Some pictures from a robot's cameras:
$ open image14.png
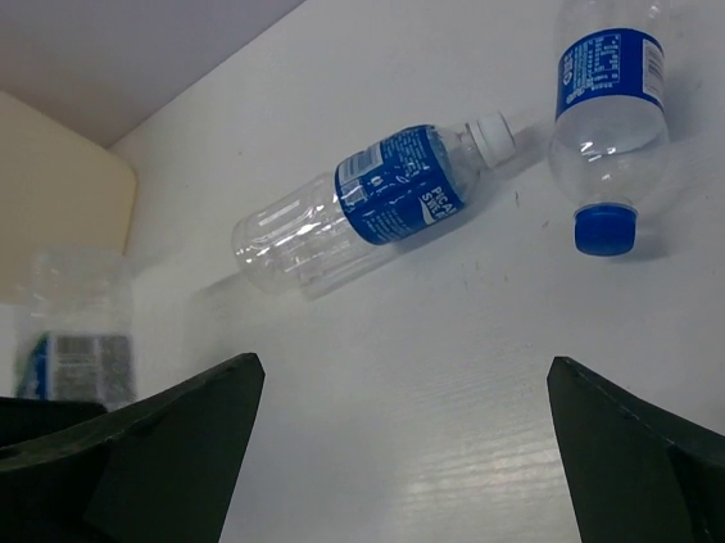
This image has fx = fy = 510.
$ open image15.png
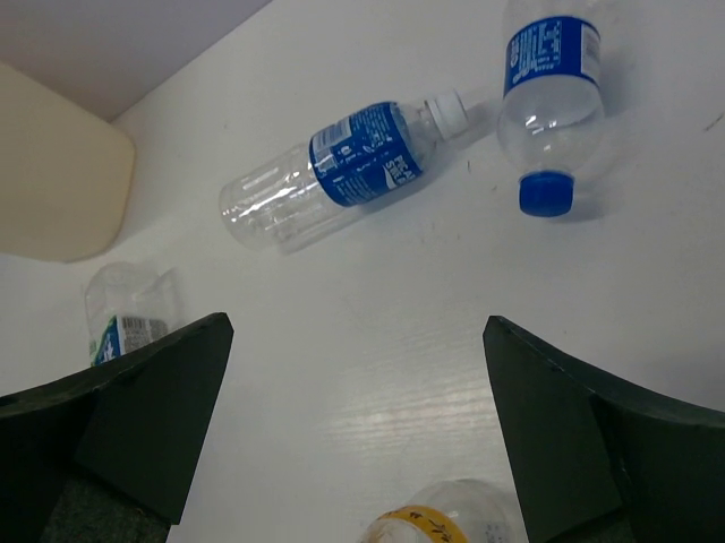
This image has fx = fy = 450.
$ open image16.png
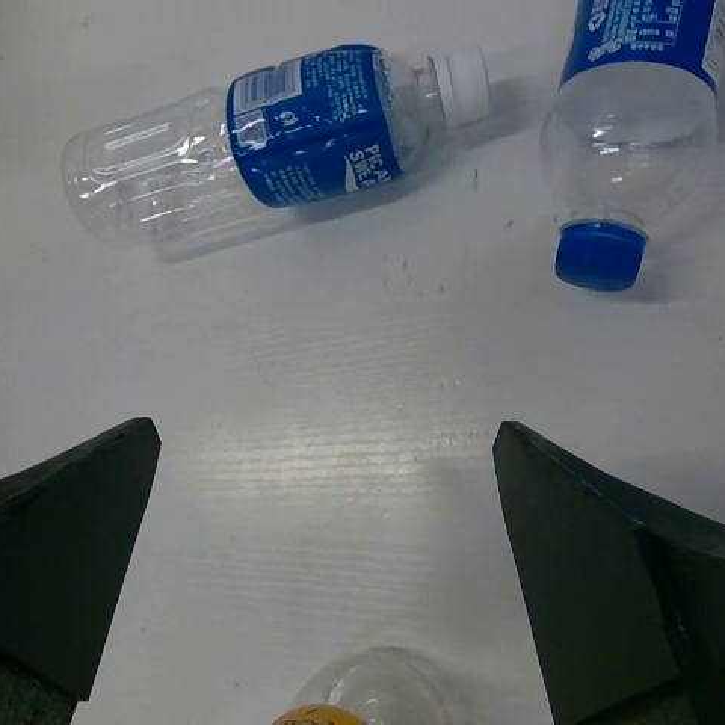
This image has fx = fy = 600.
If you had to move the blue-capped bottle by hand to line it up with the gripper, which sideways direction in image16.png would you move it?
left
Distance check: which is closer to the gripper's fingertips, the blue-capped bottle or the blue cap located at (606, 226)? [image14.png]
blue cap
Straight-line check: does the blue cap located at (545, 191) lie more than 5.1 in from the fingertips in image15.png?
yep
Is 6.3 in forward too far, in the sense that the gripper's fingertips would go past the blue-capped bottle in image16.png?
yep
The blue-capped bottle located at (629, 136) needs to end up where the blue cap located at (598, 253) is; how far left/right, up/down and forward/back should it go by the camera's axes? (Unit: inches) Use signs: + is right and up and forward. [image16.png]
[-0.4, -1.7, +0.1]
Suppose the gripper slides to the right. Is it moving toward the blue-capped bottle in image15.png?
yep
